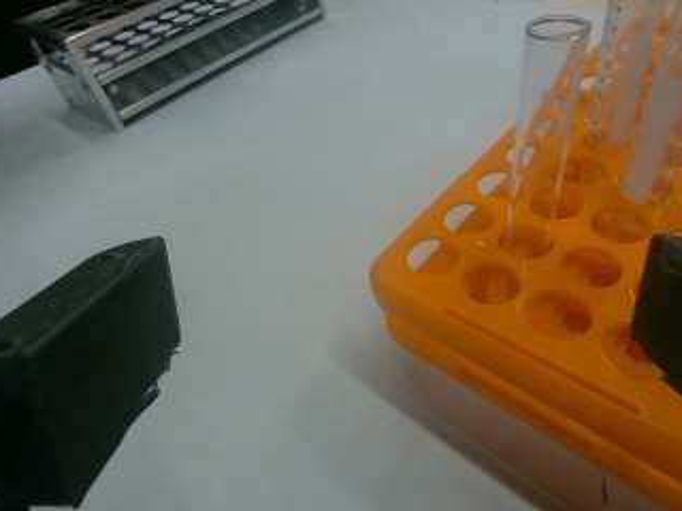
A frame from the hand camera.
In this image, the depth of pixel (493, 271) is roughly 0.149 metres.
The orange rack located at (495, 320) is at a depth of 0.133 metres.
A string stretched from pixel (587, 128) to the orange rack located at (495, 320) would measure 0.097 metres.
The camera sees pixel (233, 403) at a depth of 0.189 metres.
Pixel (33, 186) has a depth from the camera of 0.344 metres.
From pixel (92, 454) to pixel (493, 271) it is 0.120 metres.
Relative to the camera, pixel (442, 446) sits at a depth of 0.159 metres.
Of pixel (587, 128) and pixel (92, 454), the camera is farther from pixel (587, 128).
